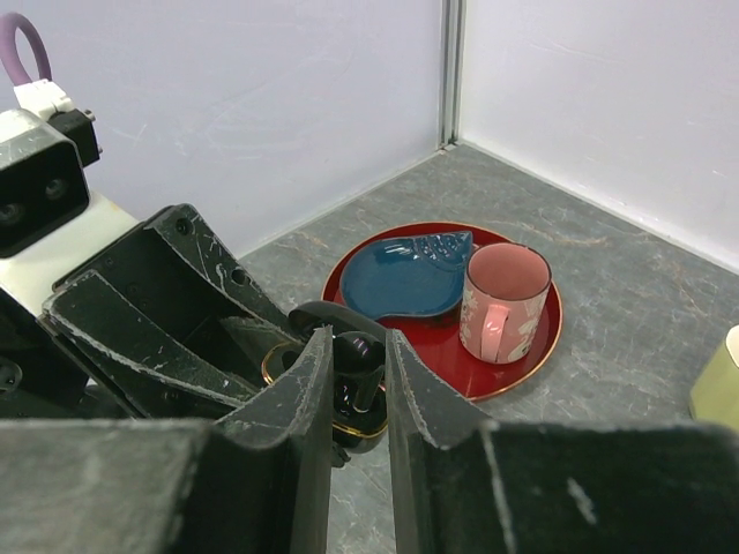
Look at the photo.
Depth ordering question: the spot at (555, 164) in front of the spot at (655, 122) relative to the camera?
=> No.
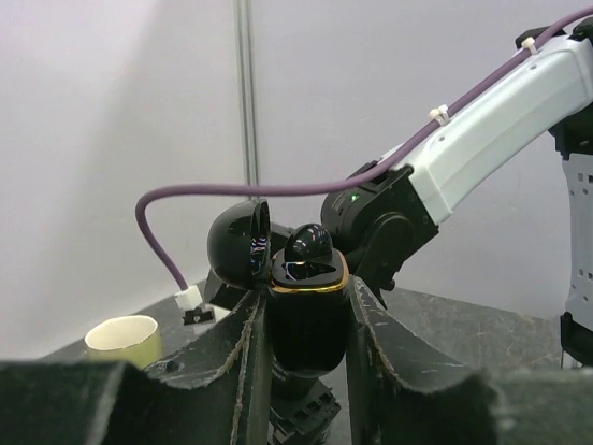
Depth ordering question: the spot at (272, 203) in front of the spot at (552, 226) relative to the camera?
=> No.
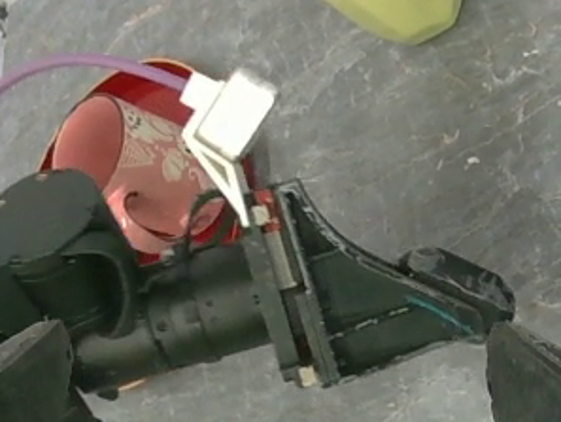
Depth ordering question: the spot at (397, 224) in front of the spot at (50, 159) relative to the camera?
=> Yes.
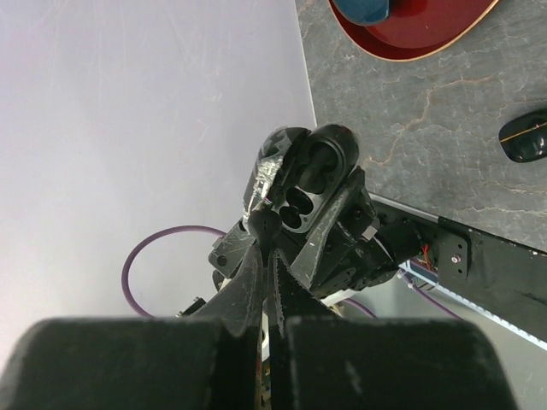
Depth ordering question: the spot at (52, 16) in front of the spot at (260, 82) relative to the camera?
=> Yes.
